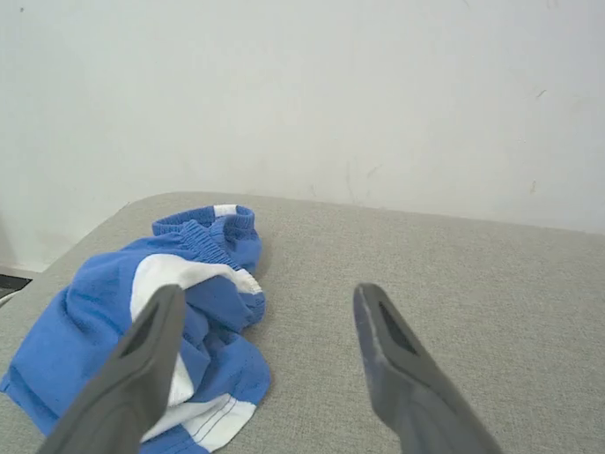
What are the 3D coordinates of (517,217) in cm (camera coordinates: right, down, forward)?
(32.1, -1.3, 66.3)

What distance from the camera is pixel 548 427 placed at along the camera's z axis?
0.832 feet

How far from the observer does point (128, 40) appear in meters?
0.646

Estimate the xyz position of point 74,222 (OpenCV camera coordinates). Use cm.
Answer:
(-46.2, -0.8, 85.3)

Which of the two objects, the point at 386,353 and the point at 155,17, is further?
the point at 155,17

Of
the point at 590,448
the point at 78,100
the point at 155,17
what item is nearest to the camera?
the point at 590,448

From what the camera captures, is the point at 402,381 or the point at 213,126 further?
the point at 213,126

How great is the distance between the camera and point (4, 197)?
85.7 centimetres

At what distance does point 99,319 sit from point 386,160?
19.59 inches

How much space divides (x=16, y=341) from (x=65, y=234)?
609 mm

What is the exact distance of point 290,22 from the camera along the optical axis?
59.2 cm

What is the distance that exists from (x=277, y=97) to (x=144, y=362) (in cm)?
61.0

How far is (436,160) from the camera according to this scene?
2.121 feet

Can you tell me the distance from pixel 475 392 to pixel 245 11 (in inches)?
21.55

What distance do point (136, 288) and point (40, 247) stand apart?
2.698ft

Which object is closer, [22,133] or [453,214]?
[453,214]

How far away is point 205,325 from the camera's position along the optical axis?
0.864 ft

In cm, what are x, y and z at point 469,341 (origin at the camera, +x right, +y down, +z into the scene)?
(11.8, 8.2, 31.2)

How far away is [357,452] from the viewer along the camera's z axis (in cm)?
24.3

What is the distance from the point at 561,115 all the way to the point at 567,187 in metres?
0.108

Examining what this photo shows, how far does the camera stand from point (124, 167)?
761 mm

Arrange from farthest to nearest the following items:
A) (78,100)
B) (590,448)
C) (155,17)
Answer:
(78,100), (155,17), (590,448)

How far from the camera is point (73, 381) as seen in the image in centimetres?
22.8
